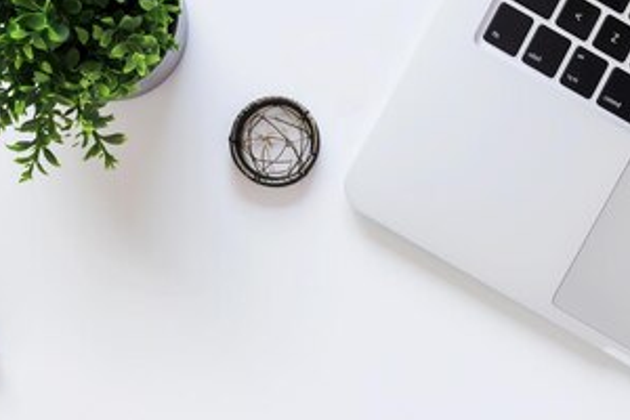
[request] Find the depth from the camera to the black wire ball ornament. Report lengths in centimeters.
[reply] around 82.6 cm
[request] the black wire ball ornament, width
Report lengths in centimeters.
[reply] around 4.0 cm
